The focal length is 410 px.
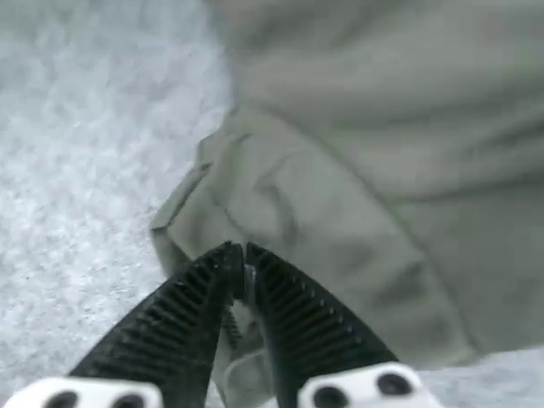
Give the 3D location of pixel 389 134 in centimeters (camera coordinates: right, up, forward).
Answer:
(3.9, 2.3, 13.7)

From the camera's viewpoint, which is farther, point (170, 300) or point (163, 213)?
point (163, 213)

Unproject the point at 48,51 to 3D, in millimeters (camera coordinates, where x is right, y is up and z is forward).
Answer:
(-68, 46, 124)

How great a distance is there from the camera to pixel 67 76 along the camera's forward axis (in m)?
0.127

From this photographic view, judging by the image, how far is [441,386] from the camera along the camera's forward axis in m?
0.190

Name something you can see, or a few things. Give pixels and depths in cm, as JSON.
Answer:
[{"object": "olive shirt", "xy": [361, 143], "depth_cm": 13.8}]

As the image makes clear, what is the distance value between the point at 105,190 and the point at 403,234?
107 mm

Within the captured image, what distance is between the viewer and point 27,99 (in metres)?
0.129

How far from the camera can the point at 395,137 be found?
13.7cm

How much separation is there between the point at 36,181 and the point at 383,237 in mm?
123

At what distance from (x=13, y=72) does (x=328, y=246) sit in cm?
11.8

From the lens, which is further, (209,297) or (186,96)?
(186,96)

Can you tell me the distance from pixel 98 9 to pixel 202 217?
0.072m

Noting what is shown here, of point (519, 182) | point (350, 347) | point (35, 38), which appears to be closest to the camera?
point (350, 347)

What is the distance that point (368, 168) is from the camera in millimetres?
141

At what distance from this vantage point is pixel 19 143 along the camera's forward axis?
13.4cm

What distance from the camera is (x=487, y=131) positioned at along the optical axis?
0.136 metres

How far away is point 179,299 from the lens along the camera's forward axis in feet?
0.337
